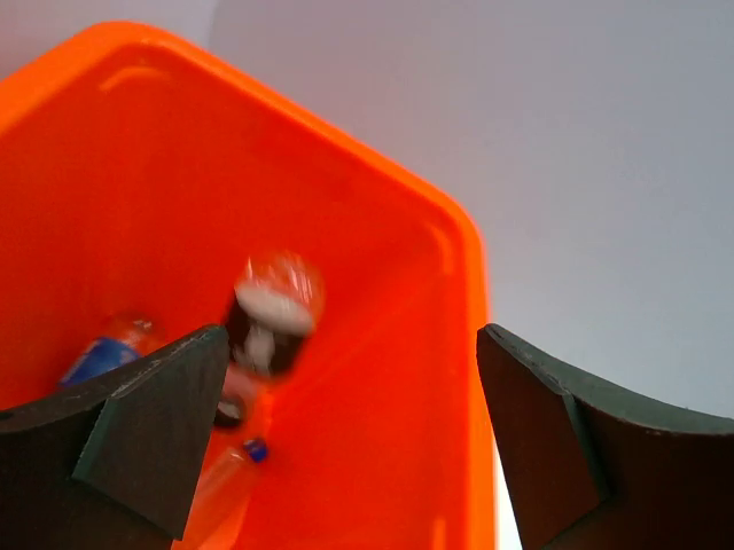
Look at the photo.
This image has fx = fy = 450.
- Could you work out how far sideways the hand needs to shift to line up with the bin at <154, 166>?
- Should be 157mm left.
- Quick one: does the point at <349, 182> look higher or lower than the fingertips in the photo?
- In the photo, the point at <349, 182> appears higher than the fingertips.
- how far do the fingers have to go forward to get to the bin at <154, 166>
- 199mm more.
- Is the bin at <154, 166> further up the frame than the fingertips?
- Yes.
